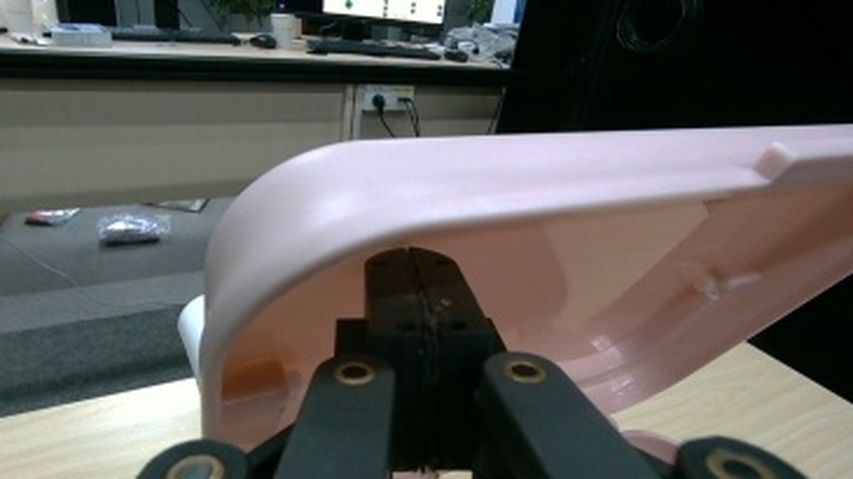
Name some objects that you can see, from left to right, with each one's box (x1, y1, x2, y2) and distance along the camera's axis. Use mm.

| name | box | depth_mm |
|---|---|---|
| clear plastic bag | [26, 208, 79, 227] | 1972 |
| clear plastic bag | [98, 213, 171, 245] | 1899 |
| black keyboard | [308, 40, 439, 61] | 1352 |
| white power socket | [362, 84, 414, 112] | 1528 |
| clear plastic bag | [444, 26, 516, 61] | 1680 |

